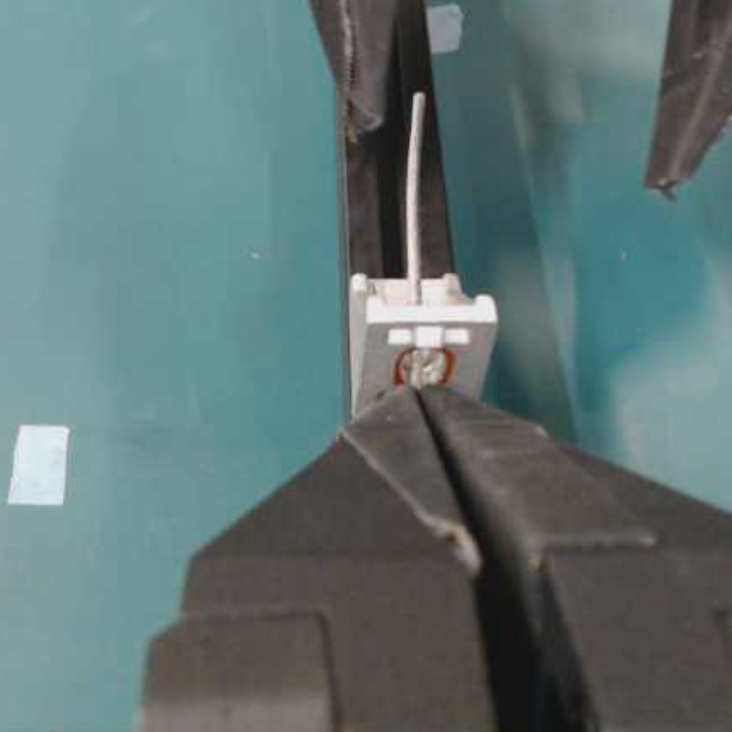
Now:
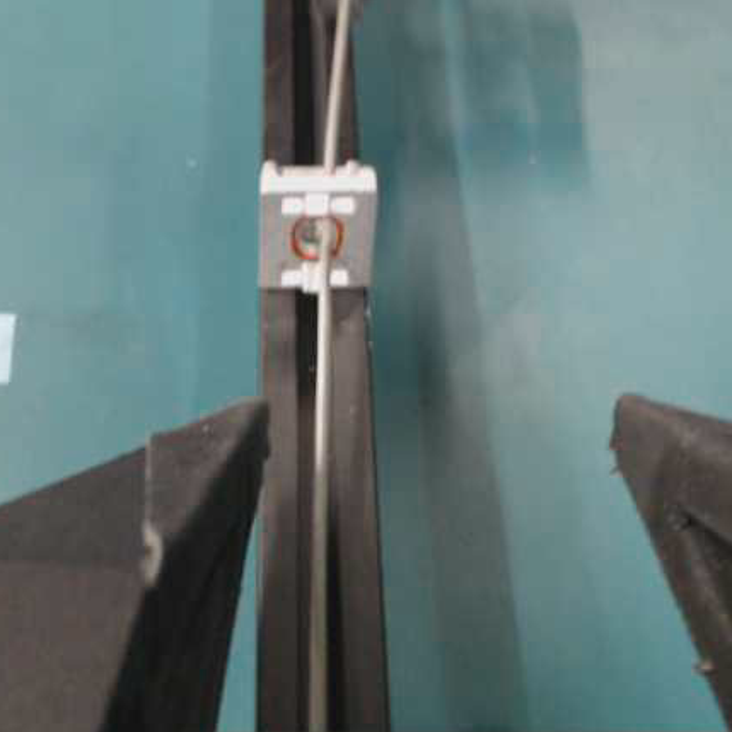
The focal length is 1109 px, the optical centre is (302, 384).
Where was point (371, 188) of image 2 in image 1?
[490, 320]
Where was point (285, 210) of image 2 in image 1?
[392, 341]
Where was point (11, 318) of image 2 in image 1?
[63, 431]
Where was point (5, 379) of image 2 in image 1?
[60, 500]
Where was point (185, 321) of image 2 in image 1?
[255, 435]
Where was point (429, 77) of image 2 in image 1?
[506, 162]
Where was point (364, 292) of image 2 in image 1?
hidden
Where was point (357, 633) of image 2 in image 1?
out of view
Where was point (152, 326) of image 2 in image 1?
[220, 441]
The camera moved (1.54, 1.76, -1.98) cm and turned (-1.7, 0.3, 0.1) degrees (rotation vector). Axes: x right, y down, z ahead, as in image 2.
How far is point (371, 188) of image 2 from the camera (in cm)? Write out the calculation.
Same point in image 1: (490, 320)
Lens distortion: small
Without the rotation = (490, 320) rotated by (1.7, -0.3, -0.1) degrees = (484, 287)
Disparity in x = 484 - 371 = 113 px
Pixels from centre = 484 - 302 = 182 px
Depth = (focal length * move right - pixels from centre * move ahead) / disparity = (1109 * 1.54 - 182 * (-1.98)) / 113 = (1707.86 - (-360.36)) / 113 = 2068.22 / 113 = 18.3 cm
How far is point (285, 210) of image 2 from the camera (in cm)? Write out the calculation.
Same point in image 1: (392, 341)
Lens distortion: small
Without the rotation = (392, 341) rotated by (1.7, -0.3, -0.1) degrees = (386, 308)
Disparity in x = 386 - 285 = 101 px
Pixels from centre = 386 - 302 = 84 px
Depth = (focal length * move right - pixels from centre * move ahead) / disparity = (1109 * 1.54 - 84 * (-1.98)) / 101 = (1707.86 - (-166.32)) / 101 = 1874.18 / 101 = 18.6 cm
